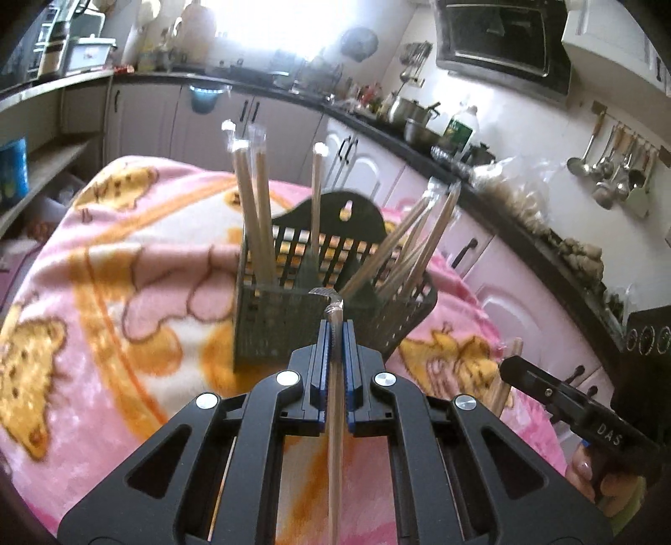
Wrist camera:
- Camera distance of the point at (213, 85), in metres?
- 0.967 metres
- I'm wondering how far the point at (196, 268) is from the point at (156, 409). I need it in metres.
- 0.175 metres
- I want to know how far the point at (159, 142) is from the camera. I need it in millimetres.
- 1050 millimetres
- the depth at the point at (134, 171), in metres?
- 0.367 metres
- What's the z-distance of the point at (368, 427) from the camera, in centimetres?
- 6.5 centimetres
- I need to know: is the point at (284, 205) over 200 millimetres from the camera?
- yes
